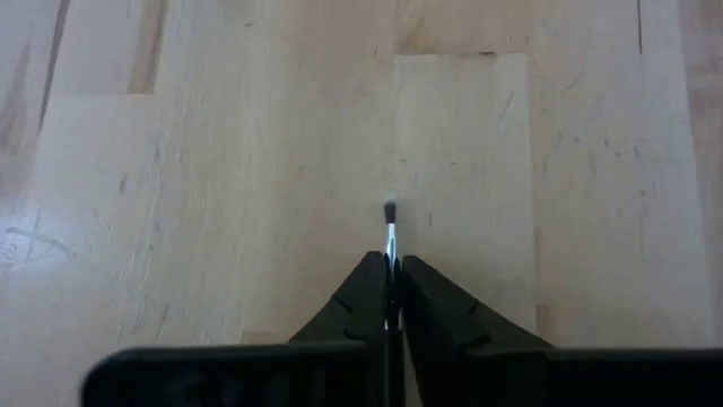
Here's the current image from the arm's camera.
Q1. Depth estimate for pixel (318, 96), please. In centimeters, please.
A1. ~10.6 centimeters

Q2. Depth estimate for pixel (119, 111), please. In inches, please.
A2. ~4.5 inches

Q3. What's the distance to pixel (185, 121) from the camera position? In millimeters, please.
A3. ~110 millimeters

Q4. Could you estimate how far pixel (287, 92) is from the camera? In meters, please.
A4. ~0.108 meters

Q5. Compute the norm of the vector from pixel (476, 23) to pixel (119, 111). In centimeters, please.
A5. ~11.1 centimeters

